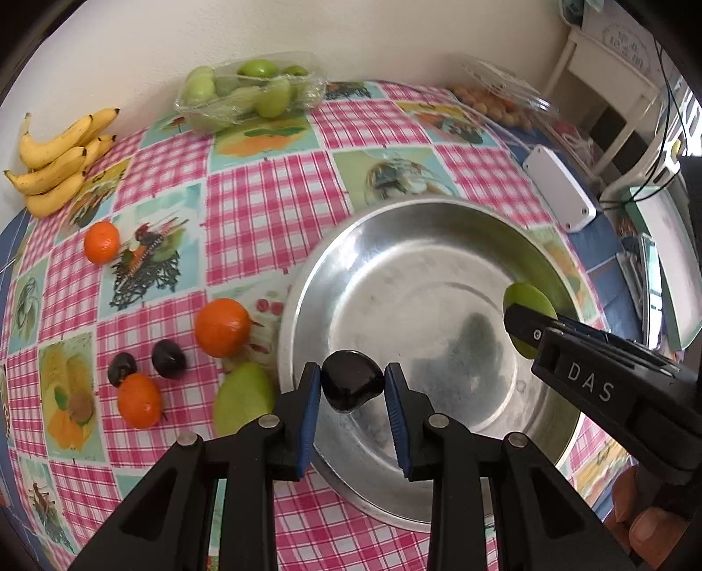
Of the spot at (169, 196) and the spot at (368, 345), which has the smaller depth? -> The spot at (368, 345).
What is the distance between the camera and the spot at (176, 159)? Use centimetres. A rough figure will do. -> 23 centimetres.
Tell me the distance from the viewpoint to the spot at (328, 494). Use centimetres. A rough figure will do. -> 14 centimetres.
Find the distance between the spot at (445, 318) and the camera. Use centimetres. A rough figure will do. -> 19 centimetres.
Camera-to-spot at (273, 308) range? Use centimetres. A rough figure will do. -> 18 centimetres.
